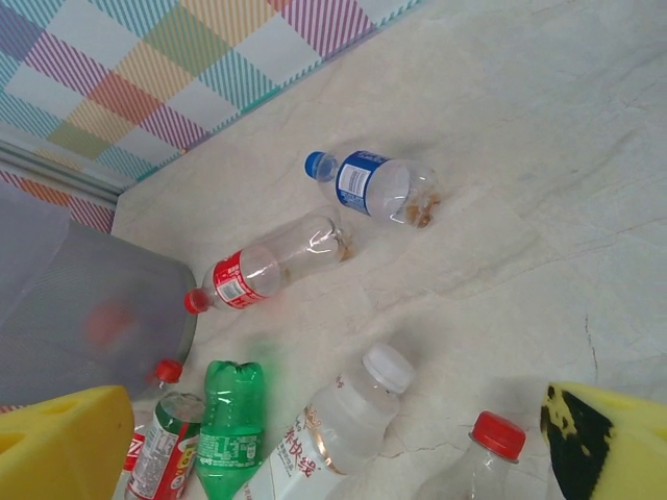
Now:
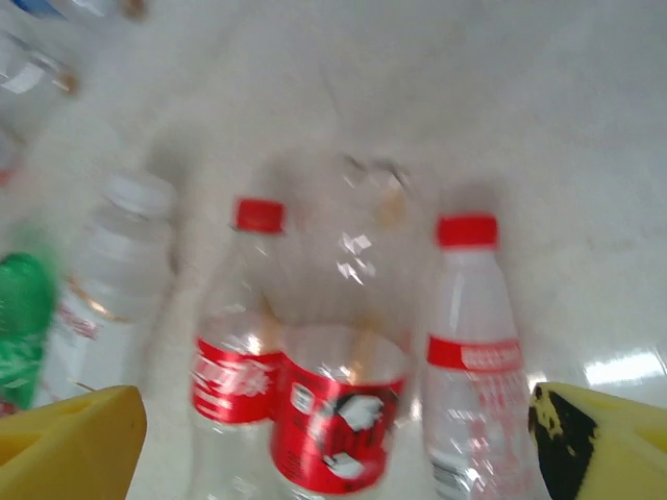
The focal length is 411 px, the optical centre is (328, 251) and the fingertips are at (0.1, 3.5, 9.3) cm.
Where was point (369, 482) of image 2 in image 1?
out of view
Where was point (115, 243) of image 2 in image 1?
[355, 402]
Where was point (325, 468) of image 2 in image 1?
out of view
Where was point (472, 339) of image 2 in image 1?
out of view
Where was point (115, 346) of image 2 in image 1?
[320, 489]
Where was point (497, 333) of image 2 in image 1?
out of view
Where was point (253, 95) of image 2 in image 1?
[509, 318]
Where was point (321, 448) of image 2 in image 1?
out of view
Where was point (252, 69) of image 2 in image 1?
[514, 297]
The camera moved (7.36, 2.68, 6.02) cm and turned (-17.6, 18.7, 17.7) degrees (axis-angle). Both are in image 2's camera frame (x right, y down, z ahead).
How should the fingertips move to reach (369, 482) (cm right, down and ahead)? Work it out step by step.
In image 1: out of view, so can't triangulate
Depth ≈ 21.1 cm
Right of the camera = (x − centre x) × depth ÷ focal length = (369 − 328) × 21.1 ÷ 411 = 2.1 cm
Down from the camera = (y − centre y) × depth ÷ focal length = (482 − 251) × 21.1 ÷ 411 = 11.9 cm
Offset = (right, down, depth) − fingertips = (2.1, 11.9, 21.1) − (0.1, 3.5, 9.3) = (2.0, 8.4, 11.8) cm
Is that point where the fingertips would close? no
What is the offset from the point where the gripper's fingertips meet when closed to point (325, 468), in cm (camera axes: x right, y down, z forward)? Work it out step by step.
In image 1: out of view, so can't triangulate
Depth ≈ 20.3 cm
Right of the camera = (x − centre x) × depth ÷ focal length = (325 − 328) × 20.3 ÷ 411 = -0.1 cm
Down from the camera = (y − centre y) × depth ÷ focal length = (468 − 251) × 20.3 ÷ 411 = 10.7 cm
Offset = (right, down, depth) − fingertips = (-0.1, 10.7, 20.3) − (0.1, 3.5, 9.3) = (-0.2, 7.2, 11.0) cm
Is that point where the fingertips would close? no
